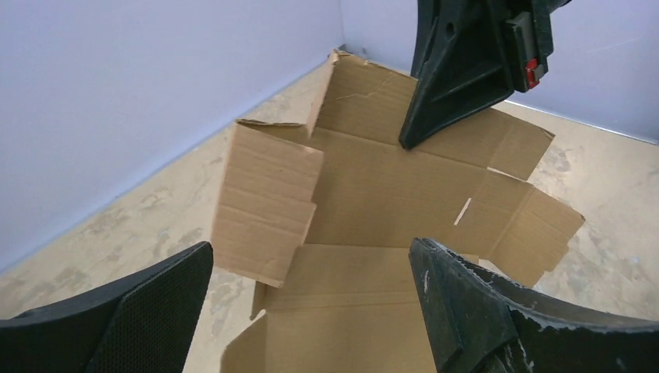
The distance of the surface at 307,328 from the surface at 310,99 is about 20.4 inches.
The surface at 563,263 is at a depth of 14.8 inches.
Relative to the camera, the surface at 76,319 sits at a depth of 2.8 inches.
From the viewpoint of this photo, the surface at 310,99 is 27.0 inches away.
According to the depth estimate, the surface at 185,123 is 25.4 inches from the camera.
